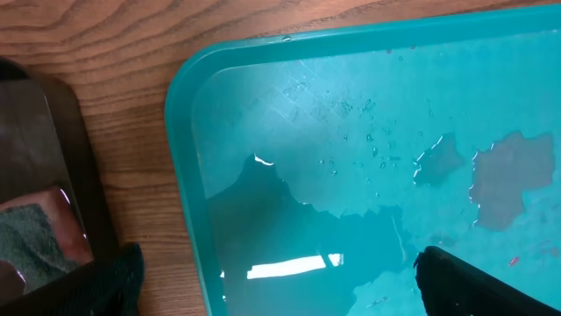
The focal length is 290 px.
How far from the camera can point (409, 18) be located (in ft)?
0.681

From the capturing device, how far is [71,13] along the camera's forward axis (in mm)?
182

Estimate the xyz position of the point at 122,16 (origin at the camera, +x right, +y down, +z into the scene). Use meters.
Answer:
(-0.105, -0.094, 0.185)

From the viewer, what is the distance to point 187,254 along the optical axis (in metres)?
0.225

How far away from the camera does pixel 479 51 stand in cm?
21.8

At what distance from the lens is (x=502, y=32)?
217mm

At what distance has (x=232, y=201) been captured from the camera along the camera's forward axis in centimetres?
22.0

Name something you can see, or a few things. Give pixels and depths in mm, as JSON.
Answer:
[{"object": "stained cloth", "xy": [25, 237], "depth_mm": 178}]

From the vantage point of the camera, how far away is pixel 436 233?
24.8 centimetres

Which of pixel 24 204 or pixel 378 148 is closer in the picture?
pixel 24 204

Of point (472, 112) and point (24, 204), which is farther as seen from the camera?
point (472, 112)

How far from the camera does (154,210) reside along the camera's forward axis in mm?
214

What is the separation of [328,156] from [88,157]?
17.0 centimetres

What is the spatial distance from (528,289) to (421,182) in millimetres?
167

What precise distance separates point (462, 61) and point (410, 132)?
0.218ft

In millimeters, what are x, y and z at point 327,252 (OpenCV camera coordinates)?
(38, 78, 239)

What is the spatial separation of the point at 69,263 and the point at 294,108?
18.7cm
